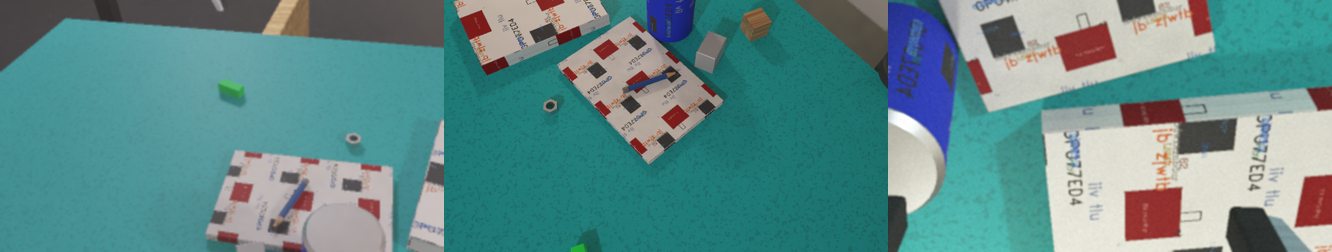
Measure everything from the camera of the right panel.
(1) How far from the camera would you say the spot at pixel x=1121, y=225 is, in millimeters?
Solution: 502
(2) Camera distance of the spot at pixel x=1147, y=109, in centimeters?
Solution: 46.2
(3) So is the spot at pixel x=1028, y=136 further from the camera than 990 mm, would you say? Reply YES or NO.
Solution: NO
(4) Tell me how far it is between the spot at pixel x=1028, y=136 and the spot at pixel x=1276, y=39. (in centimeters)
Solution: 17.0
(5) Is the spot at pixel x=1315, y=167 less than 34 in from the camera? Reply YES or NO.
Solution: YES
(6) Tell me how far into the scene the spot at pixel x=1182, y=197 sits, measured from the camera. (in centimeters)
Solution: 49.1
